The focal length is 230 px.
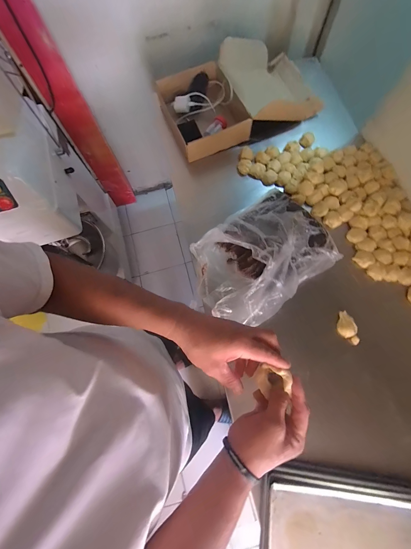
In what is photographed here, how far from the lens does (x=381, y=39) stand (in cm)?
81.2

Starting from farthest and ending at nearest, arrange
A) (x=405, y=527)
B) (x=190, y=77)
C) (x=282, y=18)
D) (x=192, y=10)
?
(x=282, y=18) → (x=192, y=10) → (x=190, y=77) → (x=405, y=527)

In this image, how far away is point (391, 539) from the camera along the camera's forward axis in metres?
0.422

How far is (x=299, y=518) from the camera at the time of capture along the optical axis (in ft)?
1.447

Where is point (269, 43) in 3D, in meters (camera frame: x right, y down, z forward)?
(0.277, -1.003, 1.013)

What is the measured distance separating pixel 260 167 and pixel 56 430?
714mm

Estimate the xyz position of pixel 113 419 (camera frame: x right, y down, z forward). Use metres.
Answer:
(-0.098, 0.154, 0.247)

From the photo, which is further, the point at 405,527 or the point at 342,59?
the point at 342,59

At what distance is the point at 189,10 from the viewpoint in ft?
2.783

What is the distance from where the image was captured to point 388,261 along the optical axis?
0.586m

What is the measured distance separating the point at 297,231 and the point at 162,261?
1101 millimetres

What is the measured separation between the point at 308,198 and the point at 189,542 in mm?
713

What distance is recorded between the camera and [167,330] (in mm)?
332

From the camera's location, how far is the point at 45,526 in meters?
0.159

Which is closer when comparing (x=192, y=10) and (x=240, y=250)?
(x=240, y=250)

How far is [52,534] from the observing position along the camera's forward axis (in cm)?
16.0

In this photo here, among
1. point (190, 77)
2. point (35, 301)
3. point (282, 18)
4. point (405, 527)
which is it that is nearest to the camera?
point (35, 301)

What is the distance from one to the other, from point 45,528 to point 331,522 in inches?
20.70

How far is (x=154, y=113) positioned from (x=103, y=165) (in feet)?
1.280

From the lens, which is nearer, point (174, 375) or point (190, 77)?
point (174, 375)

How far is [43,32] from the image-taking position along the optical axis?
745mm

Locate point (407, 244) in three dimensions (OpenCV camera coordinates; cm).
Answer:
(51.3, -7.5, 59.1)

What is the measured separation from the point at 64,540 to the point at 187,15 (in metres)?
1.344
